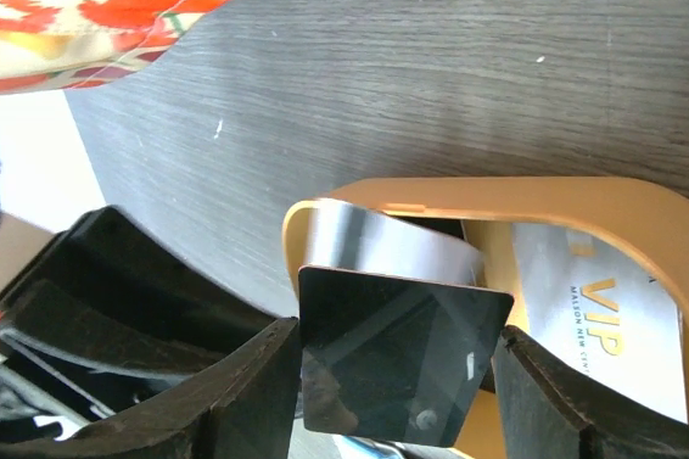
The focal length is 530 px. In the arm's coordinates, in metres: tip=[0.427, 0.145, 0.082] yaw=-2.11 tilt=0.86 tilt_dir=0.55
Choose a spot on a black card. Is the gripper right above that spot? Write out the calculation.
Black card: pixel (398, 334)
Where the gripper would land: (398, 332)
Offset right in the picture: about 0.005 m
Offset up in the picture: about 0.004 m
Picture right, in the arm's axes = (cos(yaw), sin(yaw)) = (cos(-2.11), sin(-2.11)) = (-0.513, -0.858)
Picture up, in the arm's axes = (-sin(yaw), cos(yaw)) = (0.858, -0.513)
Move = offset right * picture right + offset up * picture up = 0.005 * (-0.513, -0.858) + 0.004 * (0.858, -0.513) = (0.001, -0.006) m
New position = tip + move = (0.427, 0.145) + (0.001, -0.006) = (0.428, 0.139) m
Distance to move = sqrt(0.001^2 + (-0.006)^2) = 0.006 m
Lined up (within 0.02 m)? 0.006 < 0.02, so yes
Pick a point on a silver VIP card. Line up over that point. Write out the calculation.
Silver VIP card: pixel (603, 313)
Where the gripper would land: (398, 332)
Offset right in the picture: about 0.034 m
Offset up in the picture: about -0.004 m
Picture right, in the arm's axes = (cos(yaw), sin(yaw)) = (cos(-2.11), sin(-2.11)) = (-0.513, -0.858)
Picture up, in the arm's axes = (-sin(yaw), cos(yaw)) = (0.858, -0.513)
Move = offset right * picture right + offset up * picture up = 0.034 * (-0.513, -0.858) + (-0.004) * (0.858, -0.513) = (-0.021, -0.027) m
New position = tip + move = (0.427, 0.145) + (-0.021, -0.027) = (0.406, 0.118) m
Distance to move = sqrt((-0.021)^2 + (-0.027)^2) = 0.034 m
Lined up before moving (within 0.02 m)? 0.034 >= 0.02, so no
